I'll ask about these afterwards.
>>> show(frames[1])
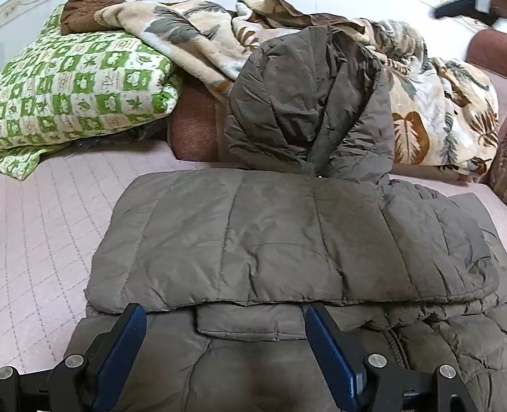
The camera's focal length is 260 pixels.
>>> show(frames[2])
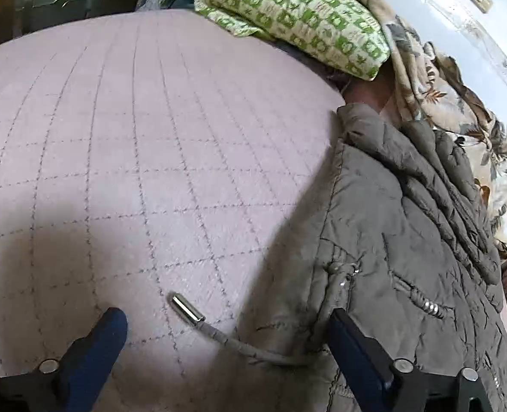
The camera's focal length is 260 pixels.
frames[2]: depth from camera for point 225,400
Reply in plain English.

The range from the camera to point 225,400 is 10.2cm.

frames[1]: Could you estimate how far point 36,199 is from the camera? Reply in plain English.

Point 36,199 lies at roughly 32.7cm from the camera.

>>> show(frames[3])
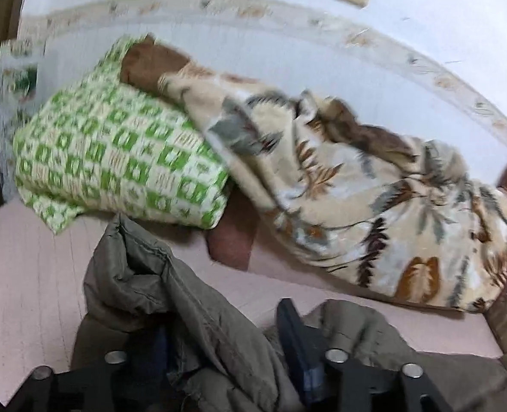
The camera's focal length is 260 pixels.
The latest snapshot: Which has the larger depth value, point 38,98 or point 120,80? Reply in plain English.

Of point 38,98 and point 120,80, the one farther from the camera is point 38,98.

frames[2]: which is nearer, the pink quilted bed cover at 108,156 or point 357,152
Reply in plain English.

From the camera's viewpoint, the closer of the pink quilted bed cover at 108,156 and point 357,152 is the pink quilted bed cover at 108,156.

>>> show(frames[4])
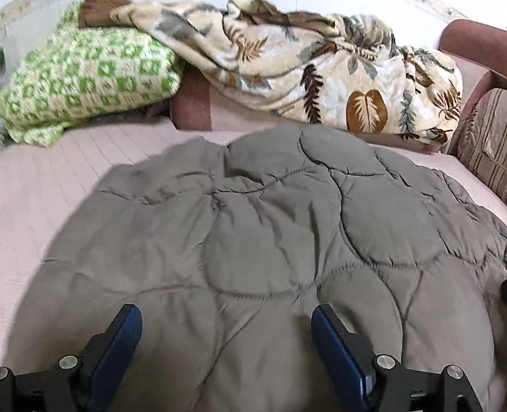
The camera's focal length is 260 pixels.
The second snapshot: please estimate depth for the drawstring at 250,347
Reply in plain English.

The drawstring at 250,347 appears at a camera distance of 11.0cm.

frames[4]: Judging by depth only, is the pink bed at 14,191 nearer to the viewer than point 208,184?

No

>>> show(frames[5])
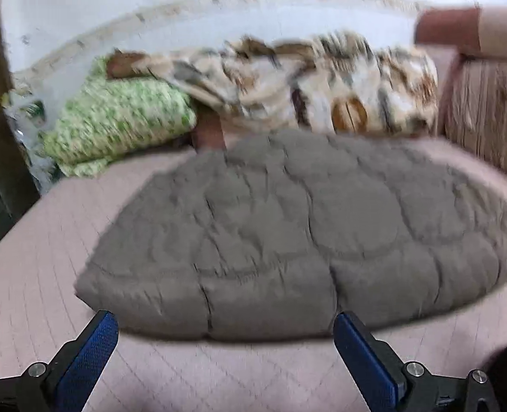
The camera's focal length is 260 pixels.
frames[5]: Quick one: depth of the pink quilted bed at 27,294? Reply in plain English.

Along the camera's viewing axis, the pink quilted bed at 27,294 is 28.3cm out.

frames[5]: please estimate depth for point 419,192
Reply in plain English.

The camera depth at point 419,192 is 24.6cm.

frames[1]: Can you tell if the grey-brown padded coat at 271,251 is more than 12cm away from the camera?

Yes

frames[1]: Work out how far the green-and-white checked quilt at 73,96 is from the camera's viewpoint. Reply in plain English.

The range from the camera to the green-and-white checked quilt at 73,96 is 33.6cm.

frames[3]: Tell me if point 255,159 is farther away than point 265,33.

No

